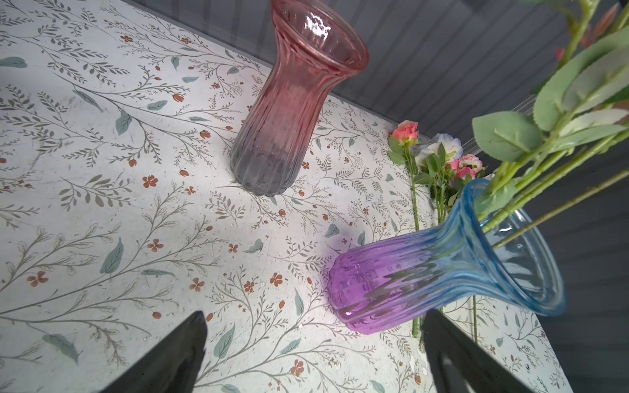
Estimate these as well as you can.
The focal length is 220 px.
Vertical direction of the pink vase at (292, 112) from the blue-and-purple vase at (425, 272) in the frame: up
If the robot picked up the blue-and-purple vase at (425, 272), it would carry it to the pink vase at (292, 112) by moving it to the left in the frame.
